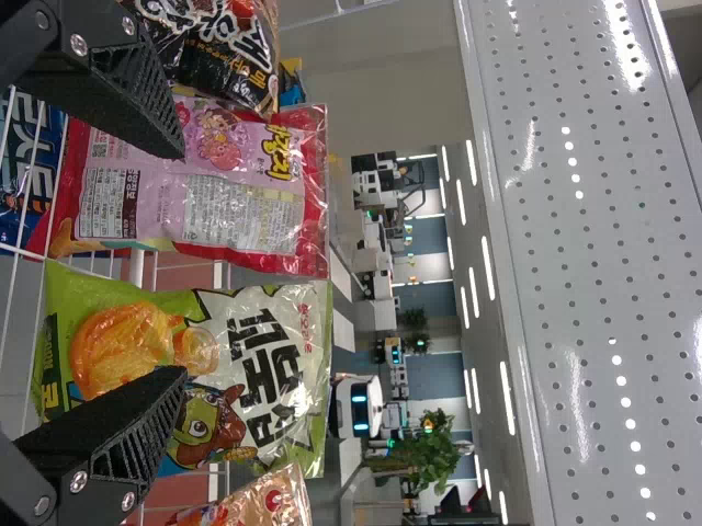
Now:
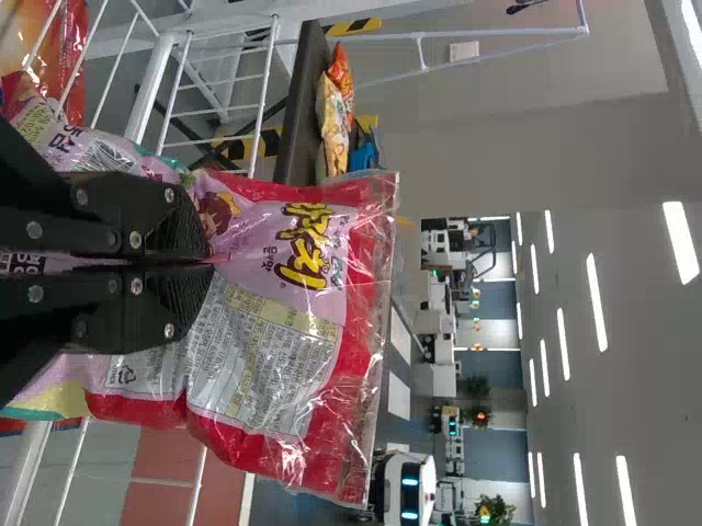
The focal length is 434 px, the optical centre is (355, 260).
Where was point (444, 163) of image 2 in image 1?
[366, 102]
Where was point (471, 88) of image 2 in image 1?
[385, 30]
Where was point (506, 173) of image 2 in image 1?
[421, 109]
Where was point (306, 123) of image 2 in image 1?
hidden
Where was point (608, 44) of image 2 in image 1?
out of view
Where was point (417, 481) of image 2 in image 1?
[365, 397]
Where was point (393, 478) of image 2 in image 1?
[343, 398]
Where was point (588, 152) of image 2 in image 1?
hidden
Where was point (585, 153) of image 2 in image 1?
hidden
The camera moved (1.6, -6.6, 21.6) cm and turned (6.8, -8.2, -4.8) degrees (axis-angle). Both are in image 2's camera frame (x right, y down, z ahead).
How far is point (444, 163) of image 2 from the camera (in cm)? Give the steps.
Match in image 1: (366, 102)
Lens distortion: small
Corrected for the turn = (366, 102) rotated by (-6.8, 8.2, 4.8) degrees = (438, 160)
Parallax in x = 438 − 444 = -6 px, too small to triangulate
Depth ≈ 193.6 cm
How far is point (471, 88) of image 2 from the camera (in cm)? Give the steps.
Match in image 1: (385, 30)
Lens distortion: small
Corrected for the turn = (385, 30) rotated by (-6.8, 8.2, 4.8) degrees = (462, 94)
Parallax in x = 462 − 471 = -9 px, too small to triangulate
Depth ≈ 168.9 cm
